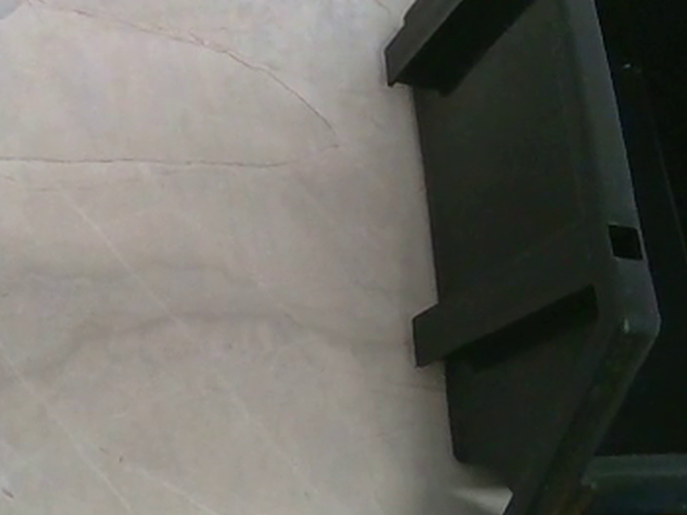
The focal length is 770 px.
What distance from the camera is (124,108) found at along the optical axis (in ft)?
0.682

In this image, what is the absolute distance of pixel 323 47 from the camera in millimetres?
246

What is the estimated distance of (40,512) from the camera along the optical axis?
16.2 centimetres

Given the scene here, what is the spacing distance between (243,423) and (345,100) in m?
0.107

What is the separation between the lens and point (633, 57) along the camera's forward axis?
0.294m

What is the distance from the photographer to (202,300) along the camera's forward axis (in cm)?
19.7

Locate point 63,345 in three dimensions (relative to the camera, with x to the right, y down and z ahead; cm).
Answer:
(-6.7, 2.1, 17.8)

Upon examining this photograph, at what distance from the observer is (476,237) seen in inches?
8.28

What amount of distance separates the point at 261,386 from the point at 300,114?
0.278ft

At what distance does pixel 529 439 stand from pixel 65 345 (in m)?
0.110

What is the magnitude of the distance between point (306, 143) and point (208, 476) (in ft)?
0.331

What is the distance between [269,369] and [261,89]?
8.5 centimetres

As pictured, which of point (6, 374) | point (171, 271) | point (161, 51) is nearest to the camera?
point (6, 374)

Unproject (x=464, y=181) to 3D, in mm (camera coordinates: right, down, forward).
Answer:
(33, -21, 218)

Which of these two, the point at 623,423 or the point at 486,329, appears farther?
the point at 623,423

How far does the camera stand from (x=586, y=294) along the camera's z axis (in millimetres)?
159

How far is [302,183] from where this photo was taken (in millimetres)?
224

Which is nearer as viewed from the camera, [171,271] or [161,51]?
[171,271]

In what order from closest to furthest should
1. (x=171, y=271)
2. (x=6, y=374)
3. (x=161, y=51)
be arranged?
1. (x=6, y=374)
2. (x=171, y=271)
3. (x=161, y=51)

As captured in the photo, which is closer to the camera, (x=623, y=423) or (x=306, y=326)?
(x=306, y=326)

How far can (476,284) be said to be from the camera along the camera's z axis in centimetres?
19.2

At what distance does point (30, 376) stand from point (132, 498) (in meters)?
0.037

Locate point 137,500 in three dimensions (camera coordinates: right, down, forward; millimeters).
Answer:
(-48, 56, 172)
